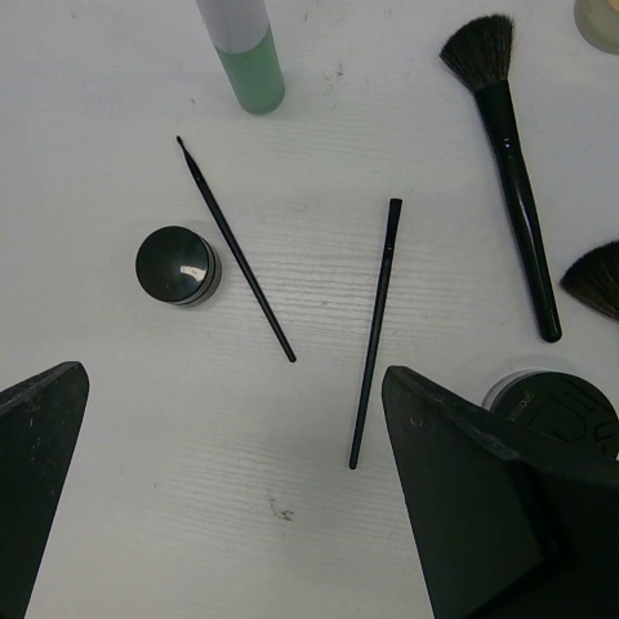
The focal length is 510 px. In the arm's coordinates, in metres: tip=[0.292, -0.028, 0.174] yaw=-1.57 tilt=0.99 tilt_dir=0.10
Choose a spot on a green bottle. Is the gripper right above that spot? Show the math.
Green bottle: at (243, 58)
Where the gripper would land: (282, 370)
Gap right in the picture ≈ -0.014 m
Gap up in the picture ≈ 0.158 m
Picture right, in the arm's axes = (cos(yaw), sin(yaw)) = (cos(-1.57), sin(-1.57)) = (0.001, -1.000)
Picture up, in the arm's axes = (-sin(yaw), cos(yaw)) = (1.000, 0.001)
Move = gap right × picture right + gap up × picture up = -0.014 × (0.001, -1.000) + 0.158 × (1.000, 0.001) = (0.158, 0.014) m
Target = tip + move = (0.292, -0.028) + (0.158, 0.014) = (0.450, -0.014) m
Distance to move = √(0.158² + 0.014²) = 0.159 m
Lined up (within 0.02 m)? 0.159 ≥ 0.02, so no
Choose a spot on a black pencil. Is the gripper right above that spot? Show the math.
Black pencil: at (375, 333)
Where the gripper would land: (282, 370)
Gap right in the picture ≈ 0.055 m
Gap up in the picture ≈ 0.022 m
Picture right, in the arm's axes = (cos(yaw), sin(yaw)) = (cos(-1.57), sin(-1.57)) = (0.001, -1.000)
Picture up, in the arm's axes = (-sin(yaw), cos(yaw)) = (1.000, 0.001)
Move = gap right × picture right + gap up × picture up = 0.055 × (0.001, -1.000) + 0.022 × (1.000, 0.001) = (0.022, -0.055) m
Target = tip + move = (0.292, -0.028) + (0.022, -0.055) = (0.314, -0.083) m
Distance to move = √(0.022² + (-0.055)²) = 0.059 m
Lined up (within 0.02 m)? 0.059 ≥ 0.02, so no
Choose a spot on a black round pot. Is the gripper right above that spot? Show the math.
Black round pot: at (178, 265)
Where the gripper would land: (282, 370)
Gap right in the picture ≈ -0.058 m
Gap up in the picture ≈ 0.060 m
Picture right, in the arm's axes = (cos(yaw), sin(yaw)) = (cos(-1.57), sin(-1.57)) = (0.001, -1.000)
Picture up, in the arm's axes = (-sin(yaw), cos(yaw)) = (1.000, 0.001)
Move = gap right × picture right + gap up × picture up = -0.058 × (0.001, -1.000) + 0.060 × (1.000, 0.001) = (0.060, 0.058) m
Target = tip + move = (0.292, -0.028) + (0.060, 0.058) = (0.352, 0.030) m
Distance to move = √(0.060² + 0.058²) = 0.083 m
Lined up (within 0.02 m)? 0.083 ≥ 0.02, so no
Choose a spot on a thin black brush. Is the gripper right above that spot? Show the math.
Thin black brush: at (235, 249)
Where the gripper would land: (282, 370)
Gap right in the picture ≈ -0.029 m
Gap up in the picture ≈ 0.075 m
Picture right, in the arm's axes = (cos(yaw), sin(yaw)) = (cos(-1.57), sin(-1.57)) = (0.001, -1.000)
Picture up, in the arm's axes = (-sin(yaw), cos(yaw)) = (1.000, 0.001)
Move = gap right × picture right + gap up × picture up = -0.029 × (0.001, -1.000) + 0.075 × (1.000, 0.001) = (0.075, 0.029) m
Target = tip + move = (0.292, -0.028) + (0.075, 0.029) = (0.367, 0.001) m
Distance to move = √(0.075² + 0.029²) = 0.080 m
Lined up (within 0.02 m)? 0.080 ≥ 0.02, so no
